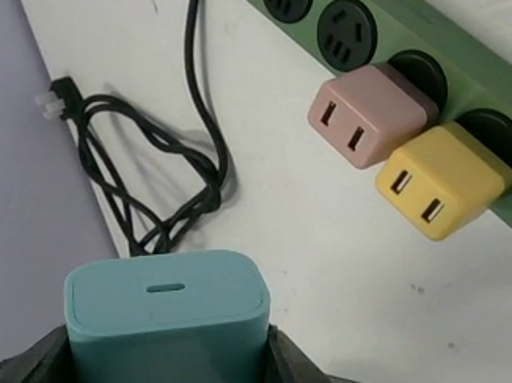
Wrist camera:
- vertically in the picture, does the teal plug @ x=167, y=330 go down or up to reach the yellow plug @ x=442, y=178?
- Up
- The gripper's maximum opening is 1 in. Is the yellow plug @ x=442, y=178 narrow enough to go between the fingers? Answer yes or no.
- No
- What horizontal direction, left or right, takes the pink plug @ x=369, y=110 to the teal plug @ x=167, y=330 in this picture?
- Left
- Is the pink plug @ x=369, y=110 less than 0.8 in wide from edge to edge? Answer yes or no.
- No
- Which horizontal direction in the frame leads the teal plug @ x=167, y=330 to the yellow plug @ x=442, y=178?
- Right
